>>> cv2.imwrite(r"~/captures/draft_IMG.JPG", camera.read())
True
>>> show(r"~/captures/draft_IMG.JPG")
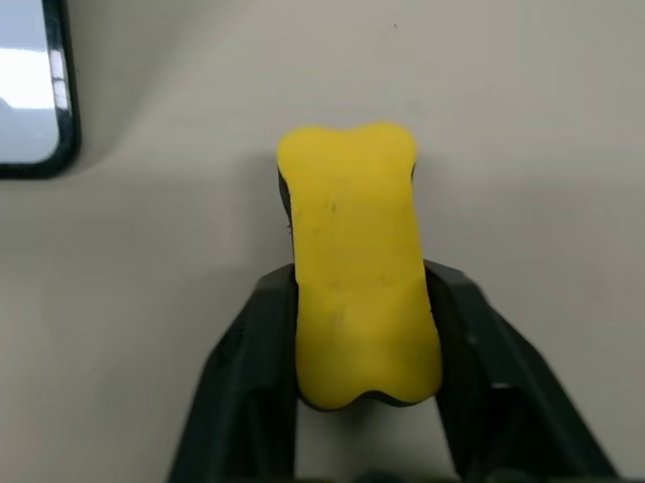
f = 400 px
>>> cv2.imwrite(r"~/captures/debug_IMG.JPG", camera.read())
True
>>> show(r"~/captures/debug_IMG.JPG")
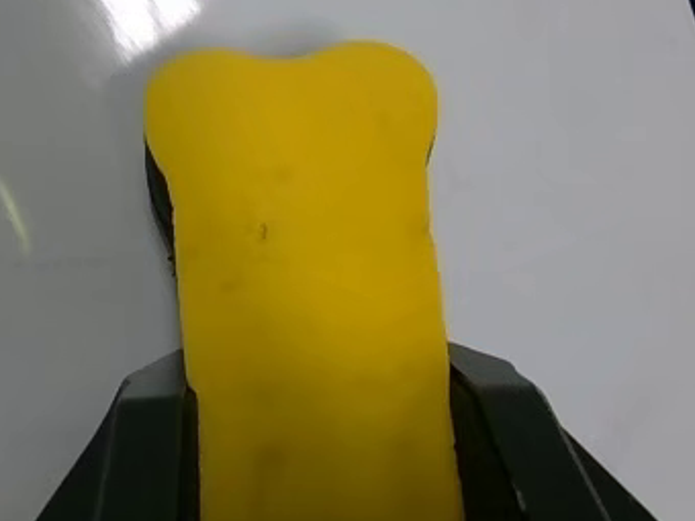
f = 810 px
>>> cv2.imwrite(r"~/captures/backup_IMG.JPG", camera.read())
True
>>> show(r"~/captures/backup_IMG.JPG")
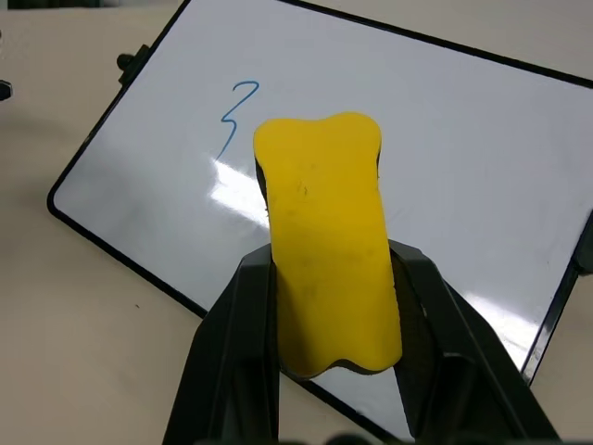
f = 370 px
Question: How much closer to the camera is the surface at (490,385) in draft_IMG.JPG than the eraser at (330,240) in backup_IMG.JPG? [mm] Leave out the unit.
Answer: 24

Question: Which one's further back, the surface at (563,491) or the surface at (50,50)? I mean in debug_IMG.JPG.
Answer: surface at (50,50)

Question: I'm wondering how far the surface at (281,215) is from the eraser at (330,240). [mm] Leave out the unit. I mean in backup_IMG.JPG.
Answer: 13

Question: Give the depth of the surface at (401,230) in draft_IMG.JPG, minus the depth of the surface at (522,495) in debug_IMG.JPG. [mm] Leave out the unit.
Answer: 21

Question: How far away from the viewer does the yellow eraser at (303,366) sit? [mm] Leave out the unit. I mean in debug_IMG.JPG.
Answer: 82

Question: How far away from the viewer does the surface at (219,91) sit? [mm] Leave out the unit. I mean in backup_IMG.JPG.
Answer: 229

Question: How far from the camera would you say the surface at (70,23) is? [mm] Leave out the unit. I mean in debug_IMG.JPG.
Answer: 109

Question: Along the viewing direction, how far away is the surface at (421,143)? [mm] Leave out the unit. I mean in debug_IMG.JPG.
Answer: 93

